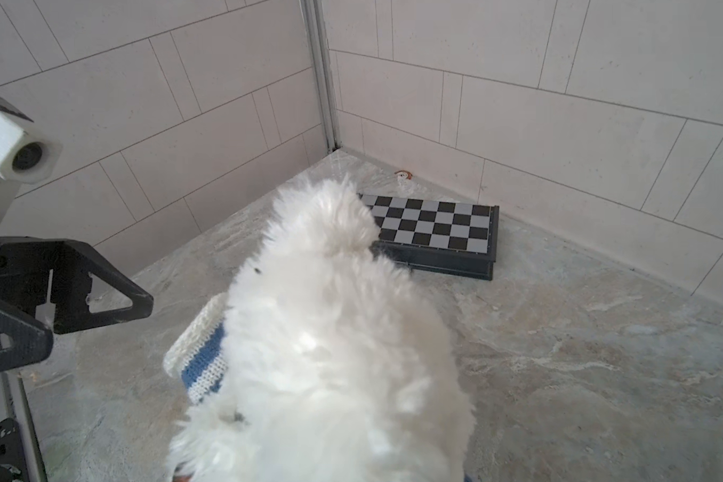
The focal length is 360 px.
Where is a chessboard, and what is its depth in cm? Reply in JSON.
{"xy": [438, 236], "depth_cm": 56.0}
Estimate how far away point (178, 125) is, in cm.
67.0
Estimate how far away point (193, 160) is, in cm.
71.4
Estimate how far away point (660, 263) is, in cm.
50.7
